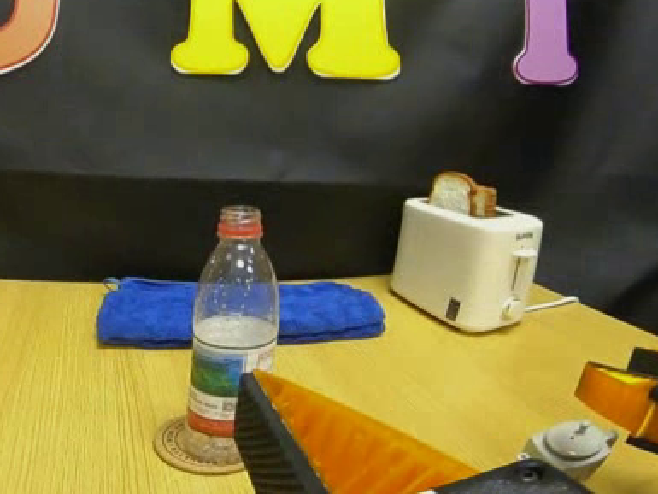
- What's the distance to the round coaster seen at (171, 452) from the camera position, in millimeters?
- 374 mm or so.
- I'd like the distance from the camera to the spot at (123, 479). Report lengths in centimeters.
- That's 33.4 cm.
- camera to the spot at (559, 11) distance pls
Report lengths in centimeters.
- It's 78.6 cm away.
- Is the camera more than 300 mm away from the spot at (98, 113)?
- yes
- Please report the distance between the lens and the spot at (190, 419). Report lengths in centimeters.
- 37.1 cm.
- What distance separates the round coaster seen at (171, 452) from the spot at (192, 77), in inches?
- The distance is about 21.7 in.
